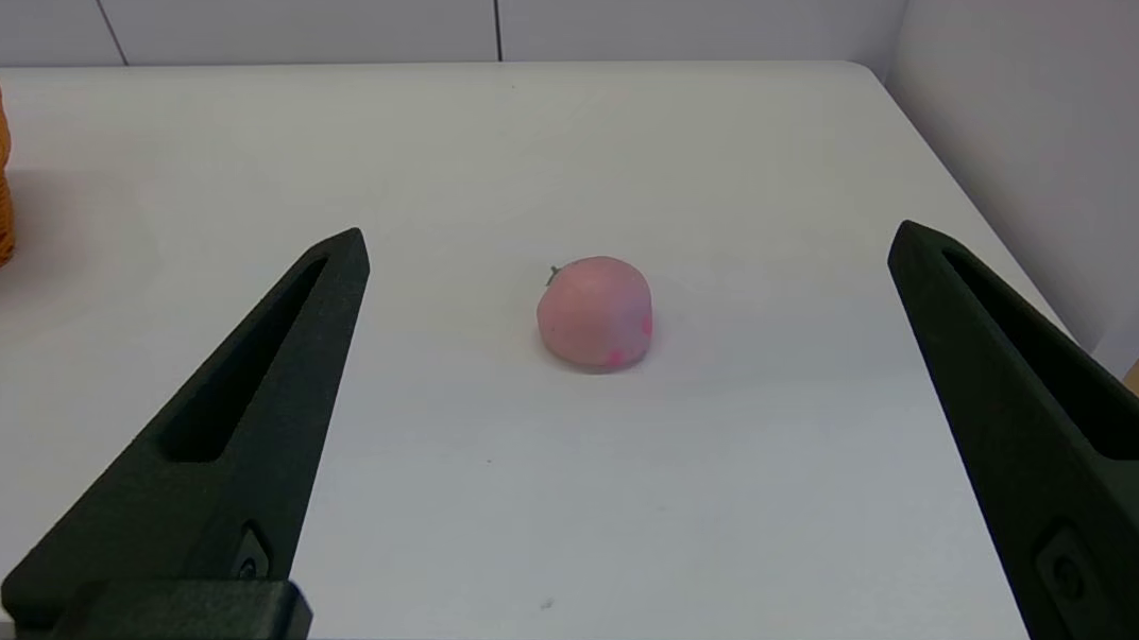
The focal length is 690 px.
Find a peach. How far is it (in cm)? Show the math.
Location: (595, 311)
Edges: (537, 322), (653, 308)
Span in pixels = √((653 - 537)² + (322 - 308)²) = 117 px
True span ≈ 6.0 cm
Distance = focal length × true span / span in pixels = 690 × 6.0 / 117 = 35.4 cm
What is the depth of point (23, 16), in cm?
69.6
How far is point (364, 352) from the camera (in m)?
0.38
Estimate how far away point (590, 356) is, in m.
0.35
